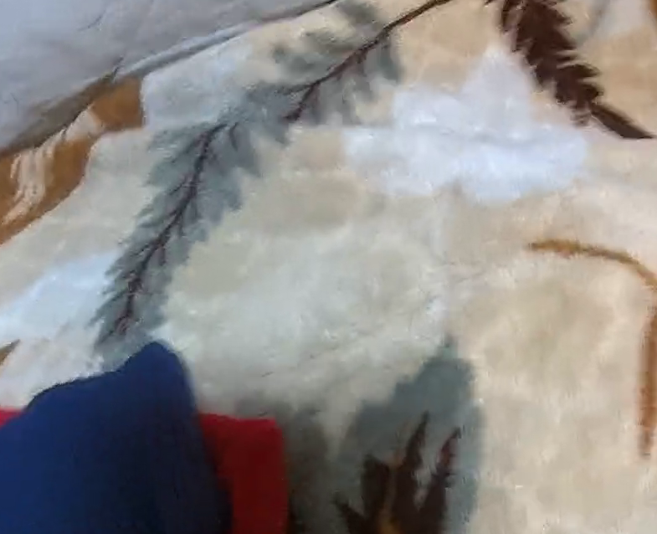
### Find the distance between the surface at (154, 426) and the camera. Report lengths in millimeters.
about 121mm

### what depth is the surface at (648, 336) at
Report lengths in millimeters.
about 131mm

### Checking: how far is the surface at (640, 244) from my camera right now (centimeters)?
about 14.1cm

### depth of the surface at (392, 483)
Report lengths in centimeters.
about 12.8cm

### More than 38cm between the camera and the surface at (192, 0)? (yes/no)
no

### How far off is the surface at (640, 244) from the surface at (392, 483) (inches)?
about 4.2in

